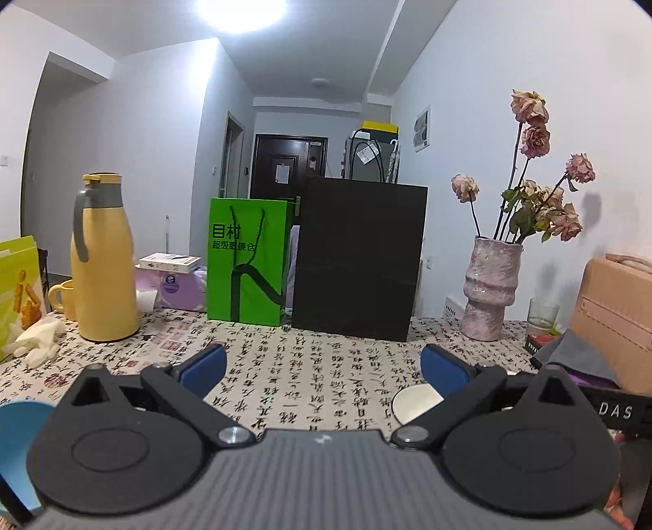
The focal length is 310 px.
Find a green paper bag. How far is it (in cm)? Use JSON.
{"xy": [247, 230], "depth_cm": 64.8}
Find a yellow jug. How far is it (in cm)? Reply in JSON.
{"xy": [102, 241], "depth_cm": 45.1}
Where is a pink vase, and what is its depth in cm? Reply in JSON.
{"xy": [492, 273], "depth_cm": 63.9}
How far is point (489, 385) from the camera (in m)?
0.078
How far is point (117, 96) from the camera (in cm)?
245.5
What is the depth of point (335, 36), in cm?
244.9
